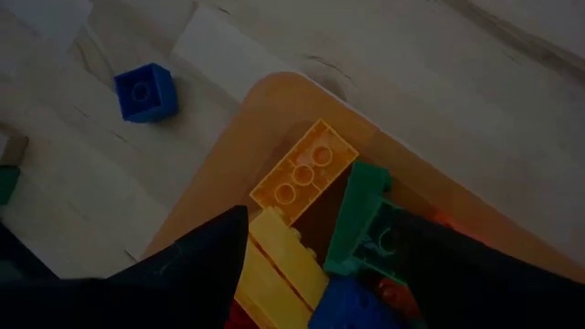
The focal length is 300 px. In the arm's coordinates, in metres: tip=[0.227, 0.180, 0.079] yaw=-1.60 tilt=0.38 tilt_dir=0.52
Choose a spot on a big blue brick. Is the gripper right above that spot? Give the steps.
Big blue brick: pixel (350, 309)
Going straight down, the gripper lands at: (338, 189)
Error right in the image ≈ 0.010 m
Error up in the image ≈ -0.057 m
Image right, in the arm's axes = (cos(yaw), sin(yaw)) = (cos(-1.60), sin(-1.60)) = (-0.029, -1.000)
Image up, in the arm's axes = (-sin(yaw), cos(yaw)) = (1.000, -0.029)
Move = error right · image right + error up · image up = 0.010 · (-0.029, -1.000) + (-0.057) · (1.000, -0.029) = (-0.057, -0.008) m
New position = tip + move = (0.227, 0.180) + (-0.057, -0.008) = (0.170, 0.172) m
Length of the move = √((-0.057)² + (-0.008)²) = 0.058 m
Lined up (within 0.02 m)? 0.058 ≥ 0.02, so no
